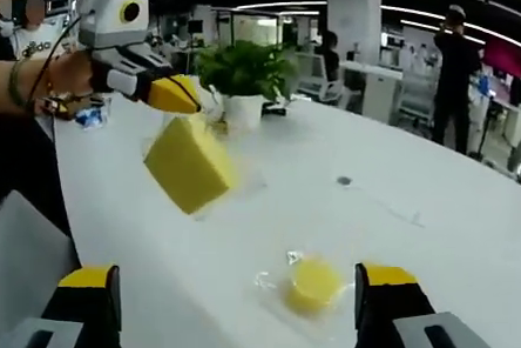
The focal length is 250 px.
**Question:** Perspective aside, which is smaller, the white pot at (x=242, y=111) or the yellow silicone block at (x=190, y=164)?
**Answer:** the yellow silicone block

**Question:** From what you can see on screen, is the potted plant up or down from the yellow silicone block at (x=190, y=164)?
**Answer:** up

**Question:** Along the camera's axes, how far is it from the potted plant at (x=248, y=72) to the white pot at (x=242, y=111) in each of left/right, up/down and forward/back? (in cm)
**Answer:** left: 1.8 cm, down: 11.7 cm, forward: 7.5 cm

